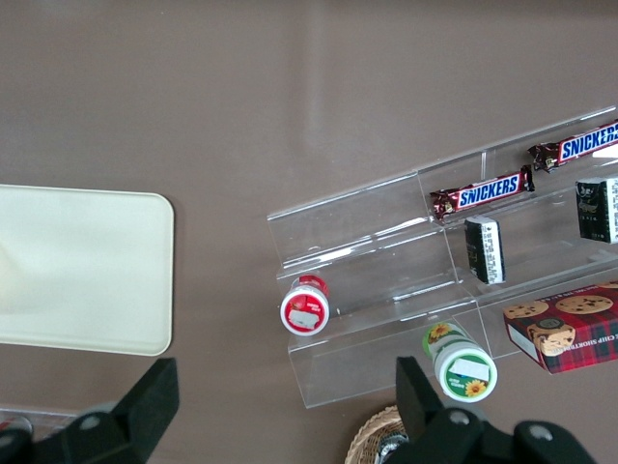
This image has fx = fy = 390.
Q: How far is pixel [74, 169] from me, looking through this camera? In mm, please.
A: Depth: 606 millimetres.
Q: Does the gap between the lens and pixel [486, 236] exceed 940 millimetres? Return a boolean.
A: False
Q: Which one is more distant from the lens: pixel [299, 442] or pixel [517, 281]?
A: It would be pixel [299, 442].
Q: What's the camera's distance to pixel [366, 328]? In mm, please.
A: Its depth is about 538 millimetres.
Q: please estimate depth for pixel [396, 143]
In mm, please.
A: That's 563 millimetres.
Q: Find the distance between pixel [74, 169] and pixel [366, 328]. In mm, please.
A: I get 511 millimetres.
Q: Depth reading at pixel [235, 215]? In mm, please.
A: Around 590 millimetres.
